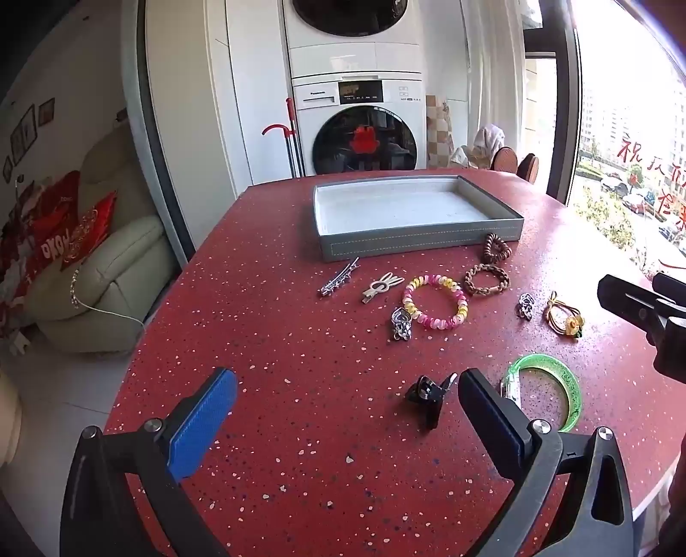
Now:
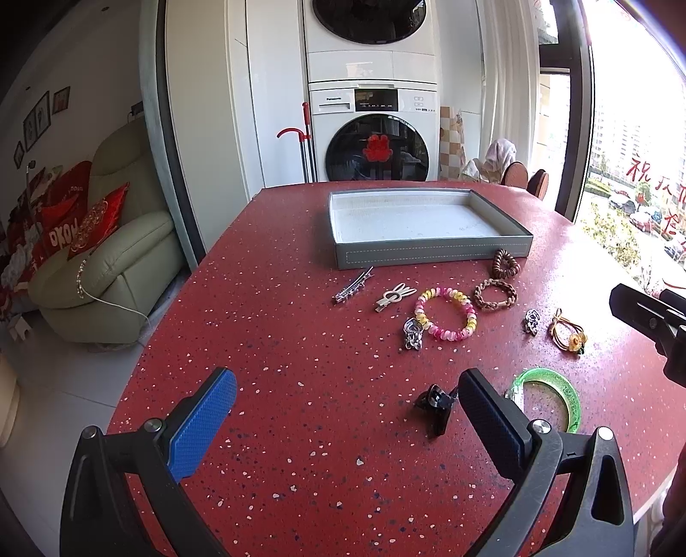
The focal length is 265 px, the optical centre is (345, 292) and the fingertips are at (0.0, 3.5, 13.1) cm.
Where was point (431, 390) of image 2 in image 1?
[420, 381]
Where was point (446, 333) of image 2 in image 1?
[436, 322]
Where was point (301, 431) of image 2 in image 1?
[289, 430]
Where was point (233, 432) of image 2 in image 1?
[222, 433]
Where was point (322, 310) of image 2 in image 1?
[308, 304]
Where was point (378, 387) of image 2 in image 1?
[366, 381]
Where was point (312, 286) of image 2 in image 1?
[298, 281]
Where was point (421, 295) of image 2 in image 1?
[409, 284]
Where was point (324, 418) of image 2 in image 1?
[312, 415]
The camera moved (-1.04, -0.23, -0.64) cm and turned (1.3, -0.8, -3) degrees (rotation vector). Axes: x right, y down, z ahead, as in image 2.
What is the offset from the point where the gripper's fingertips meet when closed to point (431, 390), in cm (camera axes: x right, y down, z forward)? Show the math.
In image 1: (420, 381)
Lens distortion: too large to triangulate
Depth ≈ 16.4 cm
Right of the camera ≈ 5.8 cm
Down from the camera ≈ 6.6 cm
From the fingertips = (right, down, depth) - fingertips = (5.8, 6.6, 16.4) - (0.0, 3.5, 13.1) = (5.8, 3.1, 3.3) cm
Between the fingers? no
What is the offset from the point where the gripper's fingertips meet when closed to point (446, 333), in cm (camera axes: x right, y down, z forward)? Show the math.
In image 1: (436, 322)
Lens distortion: small
Corrected for the turn = (436, 322) rotated by (-1.3, 0.8, 3) degrees = (439, 333)
Disparity in x = 439 - 446 = -7 px, too small to triangulate
Depth ≈ 22.2 cm
Right of the camera ≈ 9.0 cm
Down from the camera ≈ 3.7 cm
From the fingertips = (right, down, depth) - fingertips = (9.0, 3.7, 22.2) - (0.0, 3.5, 13.1) = (9.0, 0.2, 9.1) cm
Between the fingers? no
